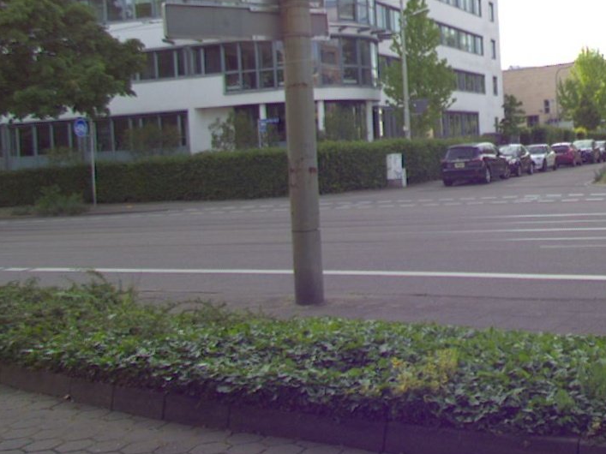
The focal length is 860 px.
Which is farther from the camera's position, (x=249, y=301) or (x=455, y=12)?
(x=455, y=12)

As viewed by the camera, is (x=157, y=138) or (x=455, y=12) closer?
(x=157, y=138)

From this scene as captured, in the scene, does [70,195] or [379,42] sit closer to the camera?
[70,195]

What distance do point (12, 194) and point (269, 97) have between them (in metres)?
11.7

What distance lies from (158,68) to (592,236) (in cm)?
3725

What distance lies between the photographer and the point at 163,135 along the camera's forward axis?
1686 inches

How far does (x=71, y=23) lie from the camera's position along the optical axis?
34.3 metres

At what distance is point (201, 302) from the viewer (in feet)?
35.4

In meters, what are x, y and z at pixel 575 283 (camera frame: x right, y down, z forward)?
(3.34, 0.71, 10.23)

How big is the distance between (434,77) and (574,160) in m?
13.1

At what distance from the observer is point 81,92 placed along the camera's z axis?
105 feet

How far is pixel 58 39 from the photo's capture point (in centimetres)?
3376

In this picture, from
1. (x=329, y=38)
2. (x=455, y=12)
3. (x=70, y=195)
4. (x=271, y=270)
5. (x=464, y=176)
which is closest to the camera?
(x=329, y=38)

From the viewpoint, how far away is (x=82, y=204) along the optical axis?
37732mm

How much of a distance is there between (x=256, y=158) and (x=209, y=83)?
1172 centimetres

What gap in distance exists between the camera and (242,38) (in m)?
9.35

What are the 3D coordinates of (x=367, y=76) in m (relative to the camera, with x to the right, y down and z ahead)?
(3.22, -7.36, 43.16)

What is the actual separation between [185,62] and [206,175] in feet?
39.7

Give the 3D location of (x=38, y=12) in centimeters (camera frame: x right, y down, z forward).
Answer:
(-922, -749, 3246)

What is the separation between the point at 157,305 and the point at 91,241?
1147cm

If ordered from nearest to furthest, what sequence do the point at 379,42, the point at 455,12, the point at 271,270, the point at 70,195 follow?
the point at 271,270 < the point at 70,195 < the point at 379,42 < the point at 455,12

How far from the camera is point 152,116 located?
149 feet

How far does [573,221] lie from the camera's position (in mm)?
17677
